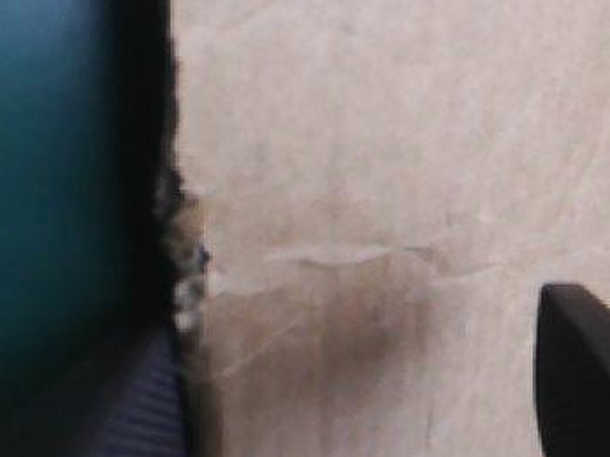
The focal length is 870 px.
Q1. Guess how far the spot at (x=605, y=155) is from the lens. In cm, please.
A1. 15.1 centimeters.

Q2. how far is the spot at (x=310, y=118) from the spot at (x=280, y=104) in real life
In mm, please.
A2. 5 millimeters.

